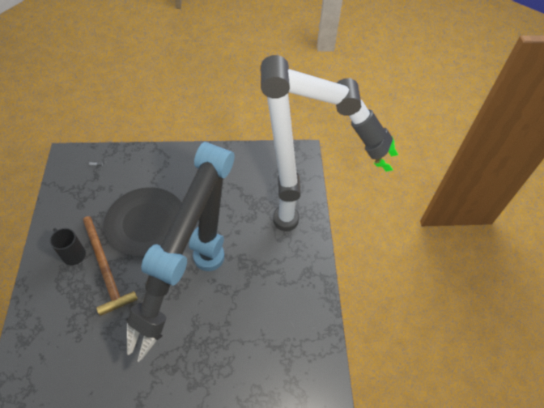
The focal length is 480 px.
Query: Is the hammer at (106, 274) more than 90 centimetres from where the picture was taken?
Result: yep
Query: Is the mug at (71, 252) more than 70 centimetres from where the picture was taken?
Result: yep
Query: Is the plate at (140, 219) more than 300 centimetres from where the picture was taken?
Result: nope
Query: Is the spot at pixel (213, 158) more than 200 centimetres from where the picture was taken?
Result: nope
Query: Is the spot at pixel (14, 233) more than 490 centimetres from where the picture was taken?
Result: nope
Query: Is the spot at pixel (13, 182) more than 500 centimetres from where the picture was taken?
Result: nope
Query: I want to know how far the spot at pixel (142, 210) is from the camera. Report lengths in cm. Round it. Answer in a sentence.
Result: From the look of it, the spot at pixel (142, 210) is 160 centimetres from the camera.
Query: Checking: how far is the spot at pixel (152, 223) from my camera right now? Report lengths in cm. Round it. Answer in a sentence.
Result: The z-distance from the camera to the spot at pixel (152, 223) is 158 centimetres.
